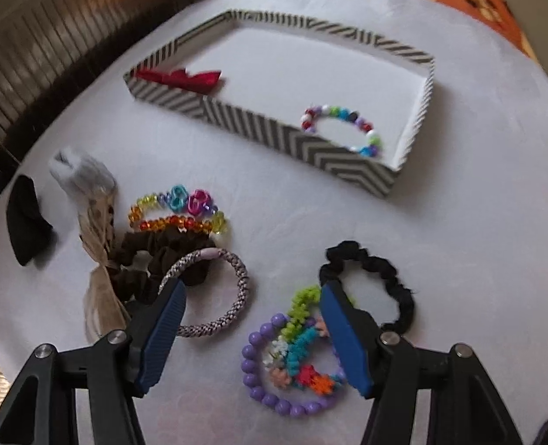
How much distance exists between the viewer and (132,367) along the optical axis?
2.46 inches

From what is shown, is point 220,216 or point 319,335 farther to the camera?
point 220,216

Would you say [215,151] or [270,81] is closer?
[215,151]

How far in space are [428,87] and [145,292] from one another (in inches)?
12.51

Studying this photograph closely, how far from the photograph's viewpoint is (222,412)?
13.6 centimetres

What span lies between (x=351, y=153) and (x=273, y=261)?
0.302 feet

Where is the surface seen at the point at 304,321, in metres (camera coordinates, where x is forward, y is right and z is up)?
(0.151, 0.019, -0.059)

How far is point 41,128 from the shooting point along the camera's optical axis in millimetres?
345

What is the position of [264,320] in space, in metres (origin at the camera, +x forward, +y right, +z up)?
(0.164, -0.005, -0.063)

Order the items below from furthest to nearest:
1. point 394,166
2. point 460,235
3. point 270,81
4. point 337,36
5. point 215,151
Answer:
point 337,36 → point 270,81 → point 215,151 → point 394,166 → point 460,235

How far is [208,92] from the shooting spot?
27.2 cm

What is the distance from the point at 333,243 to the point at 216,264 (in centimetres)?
8.3

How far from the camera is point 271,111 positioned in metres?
0.248

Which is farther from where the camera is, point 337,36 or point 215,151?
point 337,36

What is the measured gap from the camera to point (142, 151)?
0.787 ft

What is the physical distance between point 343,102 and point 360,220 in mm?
136

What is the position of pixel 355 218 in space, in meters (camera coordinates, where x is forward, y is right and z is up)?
(0.192, 0.061, 0.003)

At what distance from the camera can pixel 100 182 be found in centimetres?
19.8

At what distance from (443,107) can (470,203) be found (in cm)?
13.1

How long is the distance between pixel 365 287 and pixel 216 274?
0.102m

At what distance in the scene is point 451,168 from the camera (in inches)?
8.20

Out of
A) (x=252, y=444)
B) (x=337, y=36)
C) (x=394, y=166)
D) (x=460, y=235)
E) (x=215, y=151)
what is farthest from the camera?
(x=337, y=36)

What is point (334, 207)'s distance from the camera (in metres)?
0.198
